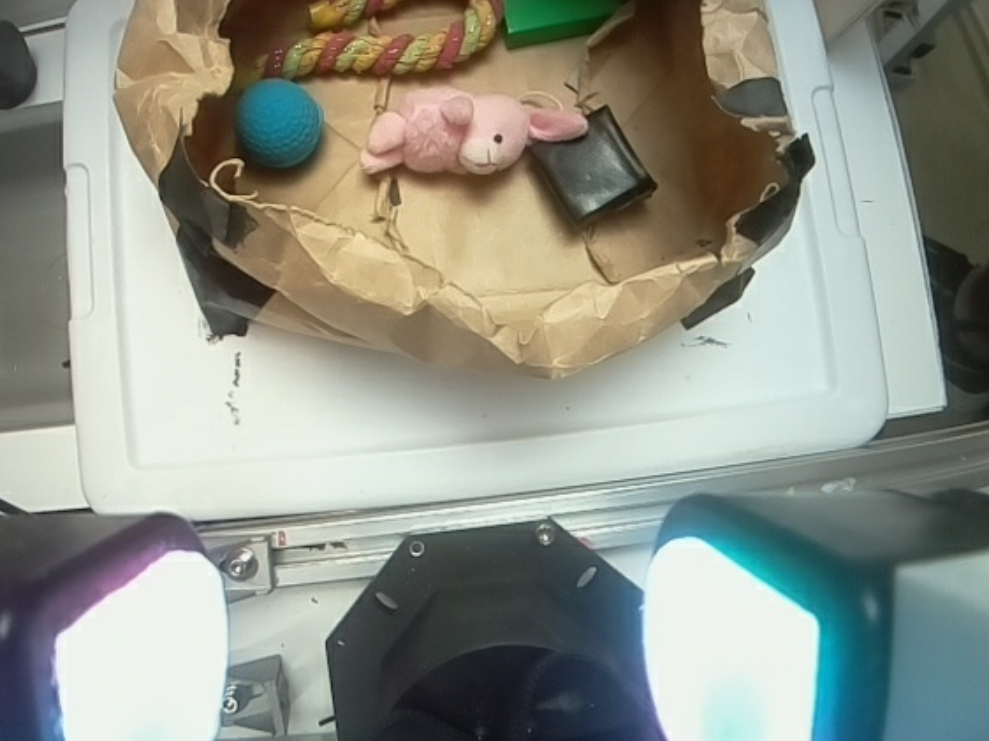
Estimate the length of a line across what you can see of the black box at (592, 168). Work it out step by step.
Physical size ≈ 3.9 cm
Endpoints: (576, 140), (616, 210)
Size in the image = √((616 − 576)² + (210 − 140)²) = 81 px
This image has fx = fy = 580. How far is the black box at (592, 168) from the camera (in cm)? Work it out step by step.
Distance = focal length × physical size ÷ size in the image = 580 × 3.9 ÷ 81 = 27.9 cm
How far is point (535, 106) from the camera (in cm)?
29.9
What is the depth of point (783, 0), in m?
0.304
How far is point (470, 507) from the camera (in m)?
0.298
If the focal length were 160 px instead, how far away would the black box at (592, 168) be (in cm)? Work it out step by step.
Distance = focal length × physical size ÷ size in the image = 160 × 3.9 ÷ 81 = 7.7 cm
